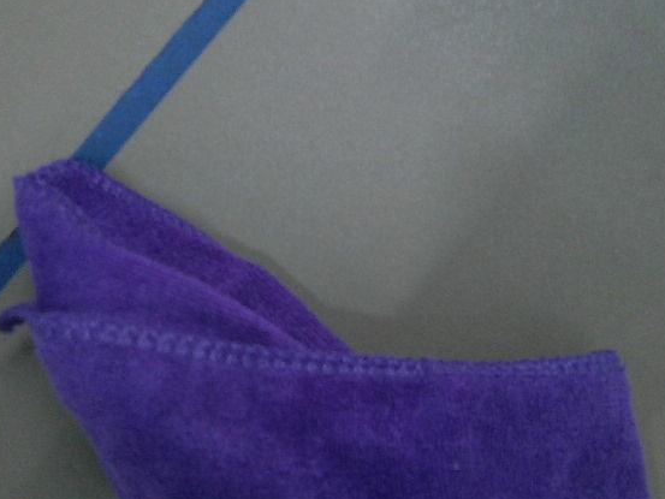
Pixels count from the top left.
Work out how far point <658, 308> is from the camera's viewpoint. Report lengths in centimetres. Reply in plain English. Point <658, 308> has a depth from the camera of 17.2 centimetres.
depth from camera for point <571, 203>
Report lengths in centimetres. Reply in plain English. The estimated depth of point <571, 203> from the camera is 17.0 centimetres.
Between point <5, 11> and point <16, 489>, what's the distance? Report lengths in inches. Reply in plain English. Between point <5, 11> and point <16, 489>, the distance is 5.8 inches.
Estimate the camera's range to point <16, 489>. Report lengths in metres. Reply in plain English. Seen from the camera, point <16, 489> lies at a depth of 0.174 metres.
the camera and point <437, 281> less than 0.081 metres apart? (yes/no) no
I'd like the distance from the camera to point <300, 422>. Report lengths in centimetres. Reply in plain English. Seen from the camera, point <300, 422> lies at a depth of 14.4 centimetres.
